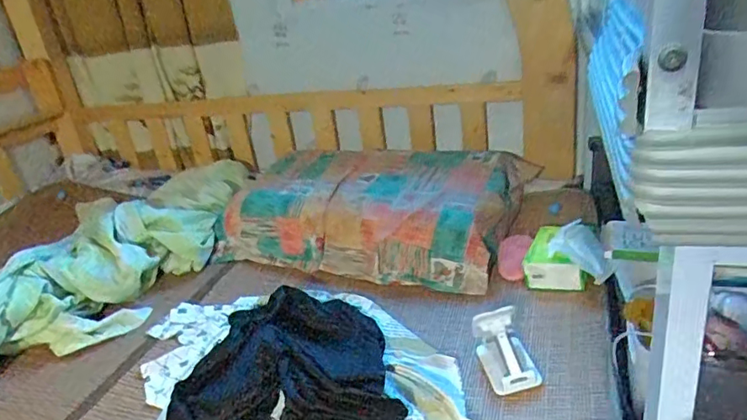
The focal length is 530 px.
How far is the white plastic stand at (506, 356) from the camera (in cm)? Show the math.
Edges: (489, 311), (521, 392)
Physical span ≈ 12.2 cm
Apparent span = √((521 − 489)² + (392 − 311)²) = 87 px
Depth = focal length × physical span / apparent span = 530 × 12.2 / 87 = 74.3 cm
